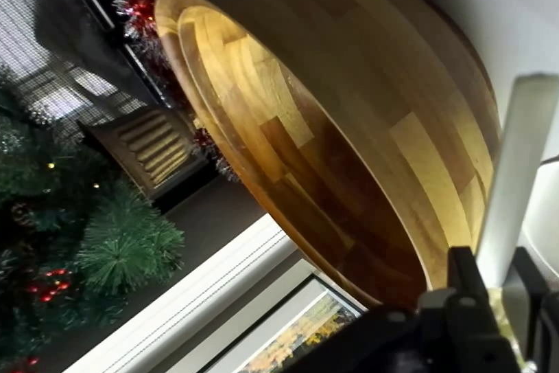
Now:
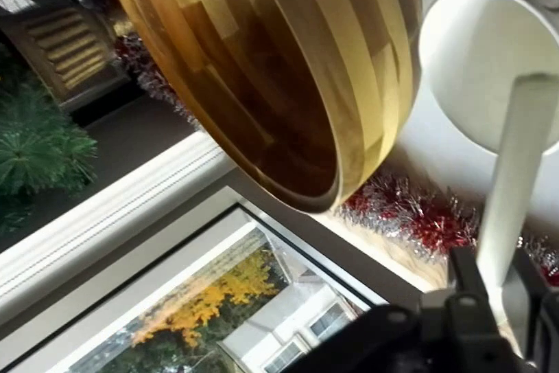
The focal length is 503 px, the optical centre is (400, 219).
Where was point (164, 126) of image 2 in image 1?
[240, 203]
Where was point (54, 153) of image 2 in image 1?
[148, 252]
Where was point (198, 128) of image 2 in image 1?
hidden
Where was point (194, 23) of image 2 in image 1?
[271, 136]
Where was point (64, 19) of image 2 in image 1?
[151, 122]
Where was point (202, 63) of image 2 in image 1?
[281, 173]
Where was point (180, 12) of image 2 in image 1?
[259, 129]
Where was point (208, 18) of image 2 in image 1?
[284, 129]
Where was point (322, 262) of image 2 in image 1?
hidden
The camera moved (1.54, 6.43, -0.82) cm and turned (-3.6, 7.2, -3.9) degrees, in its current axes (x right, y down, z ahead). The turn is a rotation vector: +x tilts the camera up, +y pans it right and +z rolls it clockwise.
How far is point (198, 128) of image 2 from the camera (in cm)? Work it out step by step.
Same point in image 1: hidden, so can't triangulate
Estimated depth ≈ 96.6 cm
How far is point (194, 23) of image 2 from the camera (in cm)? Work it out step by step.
Same point in image 1: (271, 136)
Lens distortion: small
Without the rotation = (271, 136) rotated by (3.6, -7.2, 3.9) degrees = (206, 88)
Shift in y = 88 − 23 = 65 px
Pixels from centre = 88 − 219 = -131 px
Depth = (focal length × move down − pixels from centre × move ahead) / shift = (503 × 6.43 − (-131) × (-0.82)) / 65 = (3234.29 − 107.42) / 65 = 3126.87 / 65 = 48.1 cm
